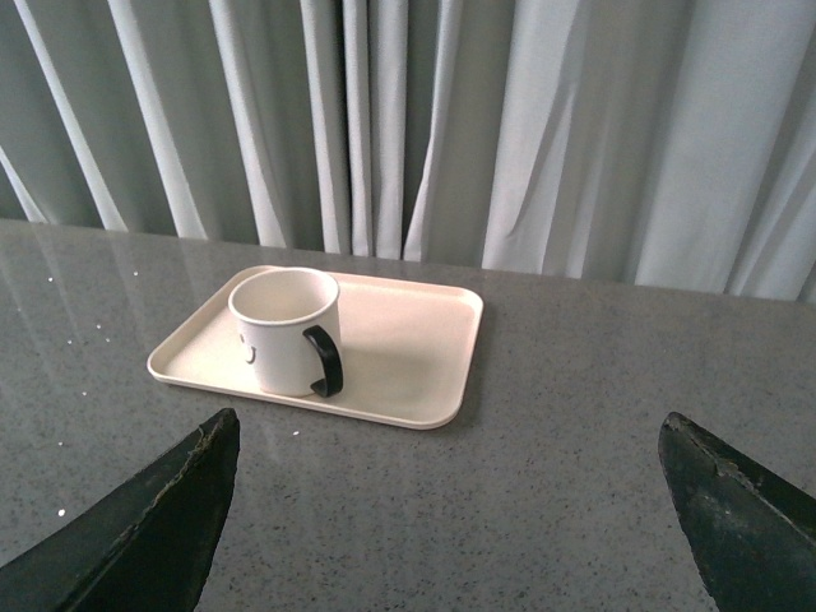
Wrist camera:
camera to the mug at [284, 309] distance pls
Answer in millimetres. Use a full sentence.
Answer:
The estimated depth of the mug at [284, 309] from the camera is 492 millimetres.
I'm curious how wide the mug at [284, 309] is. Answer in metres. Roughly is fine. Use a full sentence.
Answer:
To grasp the mug at [284, 309], the gripper must open about 0.08 metres.
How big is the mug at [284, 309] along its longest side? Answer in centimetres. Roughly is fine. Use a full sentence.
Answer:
From one end to the other, the mug at [284, 309] is roughly 12 centimetres.
